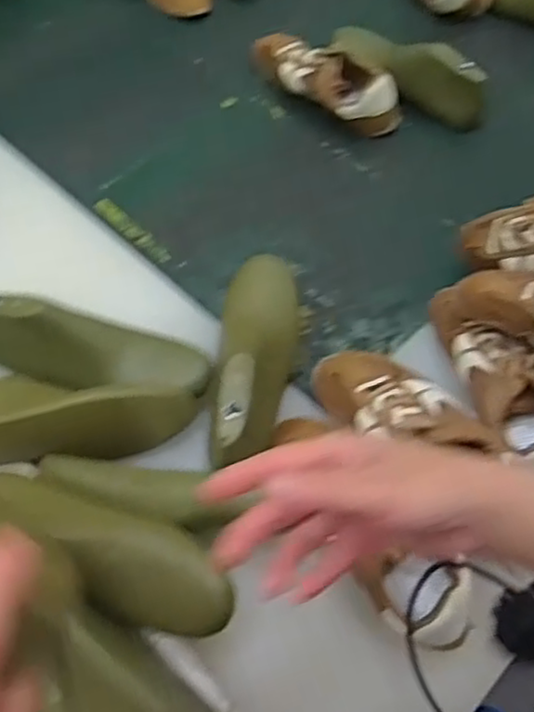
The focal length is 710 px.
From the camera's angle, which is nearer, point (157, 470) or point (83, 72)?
point (157, 470)

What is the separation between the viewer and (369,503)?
0.33 m

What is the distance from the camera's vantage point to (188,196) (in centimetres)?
93.4

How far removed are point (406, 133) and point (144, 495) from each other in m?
0.62

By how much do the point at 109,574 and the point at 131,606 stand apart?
0.093ft

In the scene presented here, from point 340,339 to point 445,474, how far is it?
452 millimetres

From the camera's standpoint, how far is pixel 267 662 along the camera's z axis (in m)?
0.55

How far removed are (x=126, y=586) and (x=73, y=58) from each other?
2.446 feet

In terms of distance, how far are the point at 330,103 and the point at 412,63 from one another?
0.12m

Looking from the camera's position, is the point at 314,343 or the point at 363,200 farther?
the point at 363,200

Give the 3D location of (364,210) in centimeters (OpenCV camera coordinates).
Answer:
(11.7, -17.5, 86.0)

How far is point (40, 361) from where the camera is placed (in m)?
0.64

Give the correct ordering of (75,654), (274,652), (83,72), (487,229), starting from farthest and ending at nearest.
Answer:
(83,72) → (487,229) → (274,652) → (75,654)

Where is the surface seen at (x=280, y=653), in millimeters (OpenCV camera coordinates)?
(11, 232, 552)

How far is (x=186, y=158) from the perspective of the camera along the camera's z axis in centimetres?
94.4

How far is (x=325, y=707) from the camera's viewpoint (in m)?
0.54

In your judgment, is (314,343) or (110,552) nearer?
(110,552)

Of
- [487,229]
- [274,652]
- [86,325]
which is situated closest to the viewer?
[274,652]

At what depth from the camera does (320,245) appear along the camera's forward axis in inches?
33.03

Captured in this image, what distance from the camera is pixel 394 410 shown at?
61.9 cm

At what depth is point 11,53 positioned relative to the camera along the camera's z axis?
0.98m

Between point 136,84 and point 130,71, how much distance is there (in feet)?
0.07

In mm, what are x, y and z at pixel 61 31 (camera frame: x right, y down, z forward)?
(-283, -447, 980)
